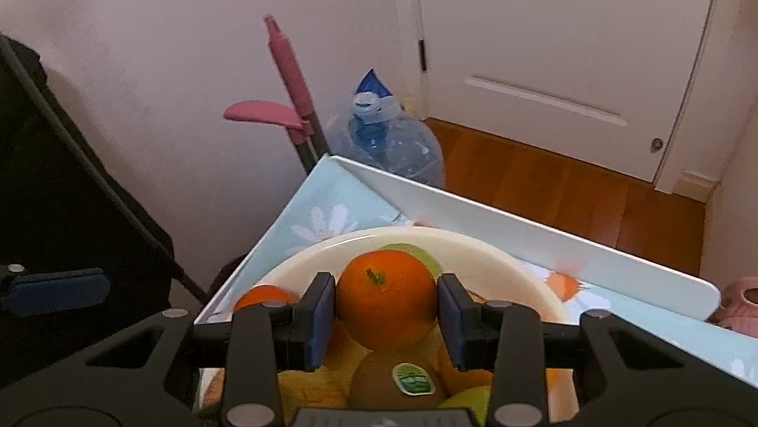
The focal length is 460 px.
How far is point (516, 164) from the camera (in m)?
1.357
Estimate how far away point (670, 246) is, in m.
1.077
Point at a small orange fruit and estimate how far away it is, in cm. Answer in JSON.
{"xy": [384, 292], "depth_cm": 12.8}
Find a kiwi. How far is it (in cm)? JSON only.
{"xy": [394, 377], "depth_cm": 19.7}
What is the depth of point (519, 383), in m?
0.065
